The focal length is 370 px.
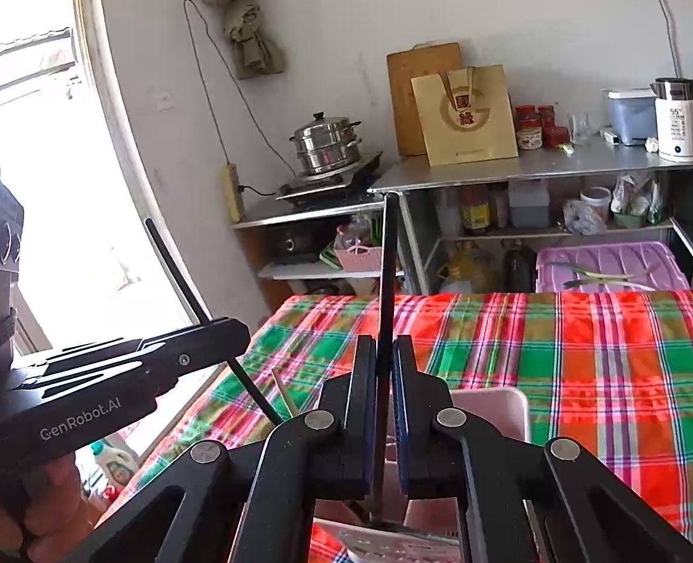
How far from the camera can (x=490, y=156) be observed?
3.603 feet

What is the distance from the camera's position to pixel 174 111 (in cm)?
118.3

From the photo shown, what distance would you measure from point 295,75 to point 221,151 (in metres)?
0.51

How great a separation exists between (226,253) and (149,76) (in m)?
0.79

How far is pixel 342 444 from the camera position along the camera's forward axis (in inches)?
3.07

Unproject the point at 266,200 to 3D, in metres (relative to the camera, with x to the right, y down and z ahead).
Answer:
(-0.355, -0.352, 1.555)

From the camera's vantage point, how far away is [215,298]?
1442 mm

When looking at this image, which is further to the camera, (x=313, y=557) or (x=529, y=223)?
(x=529, y=223)

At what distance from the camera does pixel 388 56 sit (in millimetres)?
1276

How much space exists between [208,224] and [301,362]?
1.04 m

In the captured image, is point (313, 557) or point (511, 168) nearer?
point (313, 557)

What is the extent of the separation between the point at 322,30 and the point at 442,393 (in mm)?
1681

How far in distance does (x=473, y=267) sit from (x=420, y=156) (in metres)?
0.51

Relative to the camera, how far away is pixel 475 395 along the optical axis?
22.5 cm

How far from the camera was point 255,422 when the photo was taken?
1.457ft

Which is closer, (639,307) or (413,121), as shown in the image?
(639,307)

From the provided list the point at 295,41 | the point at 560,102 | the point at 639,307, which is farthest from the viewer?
the point at 295,41

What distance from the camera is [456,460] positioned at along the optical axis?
0.230 ft

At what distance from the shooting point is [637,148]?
84.3 cm

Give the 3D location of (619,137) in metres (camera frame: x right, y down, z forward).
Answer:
(0.940, -0.488, 0.934)

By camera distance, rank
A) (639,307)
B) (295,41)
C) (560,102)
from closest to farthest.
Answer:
(639,307) → (560,102) → (295,41)

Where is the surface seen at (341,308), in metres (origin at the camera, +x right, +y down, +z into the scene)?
(-0.009, 0.046, 0.620)

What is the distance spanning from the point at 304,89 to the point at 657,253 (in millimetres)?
1632
